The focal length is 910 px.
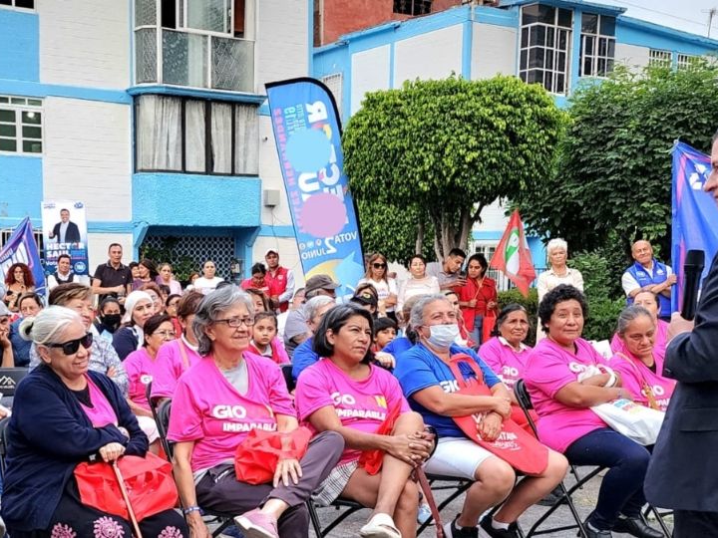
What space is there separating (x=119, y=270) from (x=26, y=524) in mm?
8657

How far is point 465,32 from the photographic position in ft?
75.3

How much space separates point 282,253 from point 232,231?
128 centimetres

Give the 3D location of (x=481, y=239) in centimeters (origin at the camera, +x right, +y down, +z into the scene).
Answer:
(330, -80, 2452)

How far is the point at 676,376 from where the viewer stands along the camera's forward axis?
261cm

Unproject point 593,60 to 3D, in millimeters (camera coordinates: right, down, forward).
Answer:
(6259, -5572, 24032)

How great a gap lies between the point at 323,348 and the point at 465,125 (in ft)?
30.7

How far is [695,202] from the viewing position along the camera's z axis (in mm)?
7538

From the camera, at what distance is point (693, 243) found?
7.40 meters

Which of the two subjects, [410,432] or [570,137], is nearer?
[410,432]

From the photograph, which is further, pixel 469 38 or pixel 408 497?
pixel 469 38

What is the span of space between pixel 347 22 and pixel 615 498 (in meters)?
24.4

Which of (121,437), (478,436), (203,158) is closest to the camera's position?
(121,437)

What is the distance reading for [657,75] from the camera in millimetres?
15232

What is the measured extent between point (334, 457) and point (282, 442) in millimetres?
287

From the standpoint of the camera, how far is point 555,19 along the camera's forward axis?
76.4 feet

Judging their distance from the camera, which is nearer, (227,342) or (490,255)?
(227,342)

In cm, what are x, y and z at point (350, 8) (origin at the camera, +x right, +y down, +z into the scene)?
(-25, -787, 2757)

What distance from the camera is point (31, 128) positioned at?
63.7 ft

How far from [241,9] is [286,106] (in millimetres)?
11697

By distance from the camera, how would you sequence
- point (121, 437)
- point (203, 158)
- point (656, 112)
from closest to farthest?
point (121, 437) → point (656, 112) → point (203, 158)

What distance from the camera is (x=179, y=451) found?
169 inches

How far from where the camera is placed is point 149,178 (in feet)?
66.3
